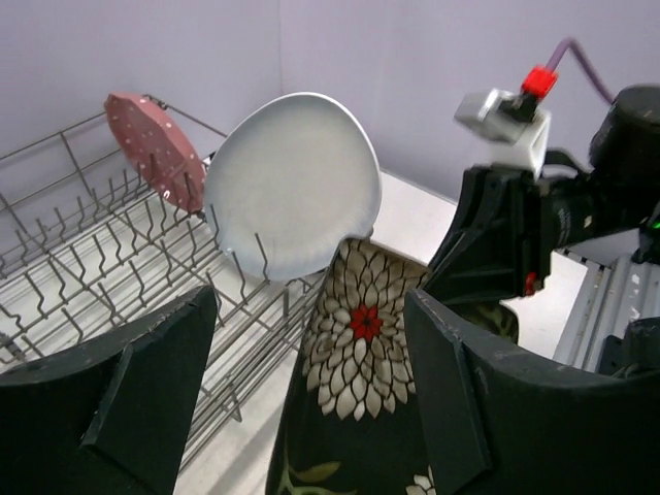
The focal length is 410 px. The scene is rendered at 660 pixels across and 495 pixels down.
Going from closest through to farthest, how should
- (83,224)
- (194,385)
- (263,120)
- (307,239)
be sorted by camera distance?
(194,385) < (263,120) < (307,239) < (83,224)

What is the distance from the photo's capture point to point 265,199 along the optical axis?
20.70 inches

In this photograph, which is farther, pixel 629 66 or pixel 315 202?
pixel 629 66

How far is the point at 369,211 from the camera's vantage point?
0.41 meters

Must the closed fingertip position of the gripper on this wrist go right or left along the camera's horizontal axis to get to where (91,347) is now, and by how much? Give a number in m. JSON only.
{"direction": "left", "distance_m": 0.046}

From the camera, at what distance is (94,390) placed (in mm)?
73

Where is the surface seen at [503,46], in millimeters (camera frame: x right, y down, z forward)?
(274, -309, 605)

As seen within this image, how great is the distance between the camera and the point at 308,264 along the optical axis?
19.94 inches

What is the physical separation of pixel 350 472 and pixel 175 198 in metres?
0.50

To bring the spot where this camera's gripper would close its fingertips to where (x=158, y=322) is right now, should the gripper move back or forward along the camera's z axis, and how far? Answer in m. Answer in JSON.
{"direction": "back", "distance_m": 0.044}

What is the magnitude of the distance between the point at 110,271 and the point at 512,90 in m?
0.67

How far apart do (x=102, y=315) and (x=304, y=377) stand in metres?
0.40

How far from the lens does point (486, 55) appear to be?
24.66 inches

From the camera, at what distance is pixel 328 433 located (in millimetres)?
269

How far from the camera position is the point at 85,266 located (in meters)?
0.60

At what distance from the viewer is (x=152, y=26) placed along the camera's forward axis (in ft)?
2.00

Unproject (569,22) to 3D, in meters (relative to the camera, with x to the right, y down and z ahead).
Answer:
(0.336, -0.311, 0.543)

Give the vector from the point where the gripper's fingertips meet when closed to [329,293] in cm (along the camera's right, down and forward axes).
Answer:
(1.1, 1.3, 13.9)

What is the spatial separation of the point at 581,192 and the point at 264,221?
35.9 cm

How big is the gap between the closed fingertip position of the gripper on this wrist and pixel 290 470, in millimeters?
152

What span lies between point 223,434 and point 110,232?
0.35 m

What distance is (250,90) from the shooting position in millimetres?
842

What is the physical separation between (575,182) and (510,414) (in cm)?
31.9

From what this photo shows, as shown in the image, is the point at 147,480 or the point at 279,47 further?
the point at 279,47

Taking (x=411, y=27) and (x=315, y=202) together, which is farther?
(x=411, y=27)

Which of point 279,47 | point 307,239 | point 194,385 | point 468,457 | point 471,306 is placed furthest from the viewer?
point 279,47

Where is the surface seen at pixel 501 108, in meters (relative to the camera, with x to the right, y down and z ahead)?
(0.130, -0.103, 0.291)
